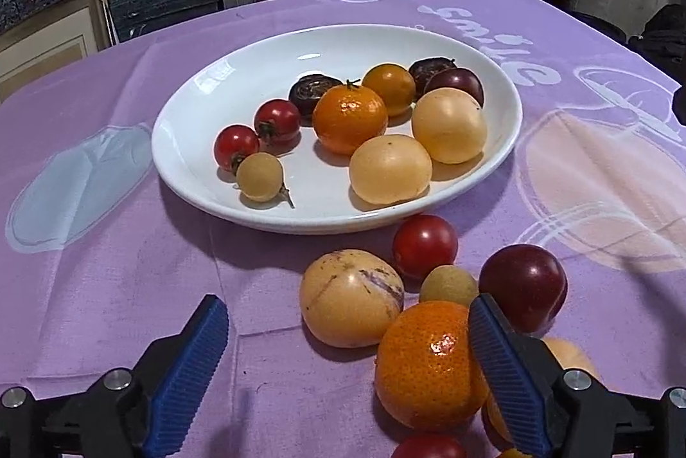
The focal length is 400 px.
Q1. Relative to the white plate at x=232, y=80, is steering to the left a move toward or away from it? Format: JSON
A1. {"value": "toward"}

Q2. Moving sideways at a steady speed, the white plate at x=232, y=80 would exit the picture quickest by heading which way, right or left? Format: JSON
A2. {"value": "left"}

Q3. Which way should I push the plum to get it farther from the striped yellow fruit at x=351, y=305: right or left, from the camera's view? Format: JSON
A3. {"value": "right"}

Q4. When swapping the plum and the striped yellow fruit at x=351, y=305, which object travels toward the right of the frame: the striped yellow fruit at x=351, y=305 or the plum? Format: JSON
A4. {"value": "the striped yellow fruit"}

